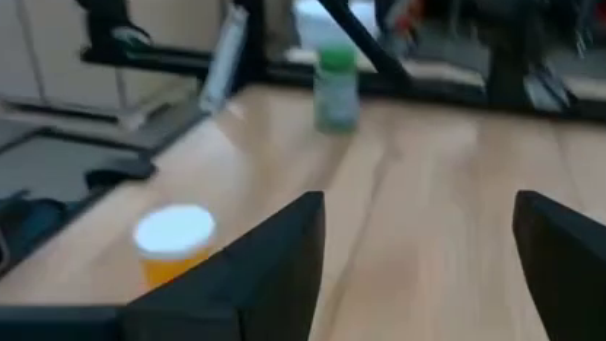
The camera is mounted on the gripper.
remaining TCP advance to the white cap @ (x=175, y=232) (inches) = 6
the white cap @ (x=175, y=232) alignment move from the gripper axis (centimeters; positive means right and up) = [-13, -10]
